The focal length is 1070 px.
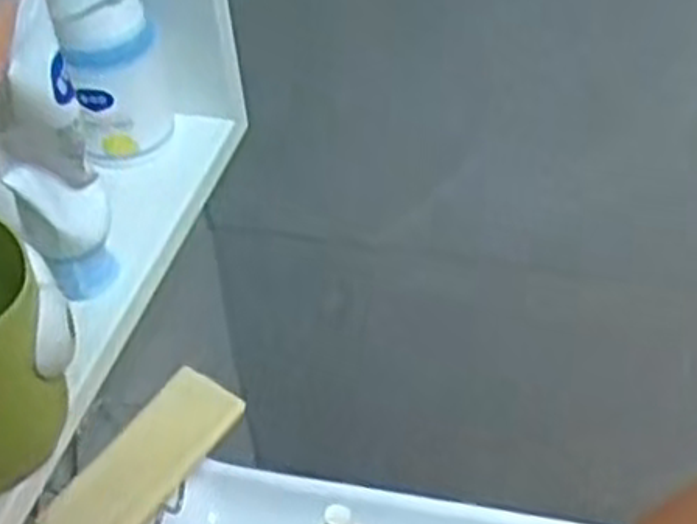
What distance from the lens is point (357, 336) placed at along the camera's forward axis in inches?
35.58

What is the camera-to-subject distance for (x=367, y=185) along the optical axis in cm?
79.3

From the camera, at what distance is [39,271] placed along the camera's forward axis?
0.37 metres

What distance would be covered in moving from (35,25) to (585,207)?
1.532 feet

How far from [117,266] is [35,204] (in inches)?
2.57

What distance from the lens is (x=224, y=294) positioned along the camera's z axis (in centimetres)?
91.0

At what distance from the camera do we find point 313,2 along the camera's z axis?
71.3 centimetres

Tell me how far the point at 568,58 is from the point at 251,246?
0.32 m

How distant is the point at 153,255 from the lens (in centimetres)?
50.5

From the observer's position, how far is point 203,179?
1.787ft

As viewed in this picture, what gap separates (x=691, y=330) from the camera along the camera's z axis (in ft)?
2.63

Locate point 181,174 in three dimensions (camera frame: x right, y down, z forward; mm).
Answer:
(-83, -43, 537)

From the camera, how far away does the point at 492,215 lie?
2.539ft

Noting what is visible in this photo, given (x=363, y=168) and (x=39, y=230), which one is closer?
(x=39, y=230)

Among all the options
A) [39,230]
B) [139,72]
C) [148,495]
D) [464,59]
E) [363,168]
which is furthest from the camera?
[363,168]

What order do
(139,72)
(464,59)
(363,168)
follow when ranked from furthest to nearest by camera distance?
(363,168) → (464,59) → (139,72)

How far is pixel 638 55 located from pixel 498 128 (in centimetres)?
11.9

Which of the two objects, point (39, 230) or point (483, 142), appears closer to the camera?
point (39, 230)

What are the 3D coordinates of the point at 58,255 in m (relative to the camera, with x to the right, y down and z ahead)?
(-0.115, -0.002, 0.432)

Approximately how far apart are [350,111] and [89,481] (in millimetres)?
312

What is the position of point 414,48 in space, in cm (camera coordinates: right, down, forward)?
(4.4, -14.3, 71.4)

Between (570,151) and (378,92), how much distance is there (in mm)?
139

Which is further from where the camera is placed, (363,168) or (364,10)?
(363,168)
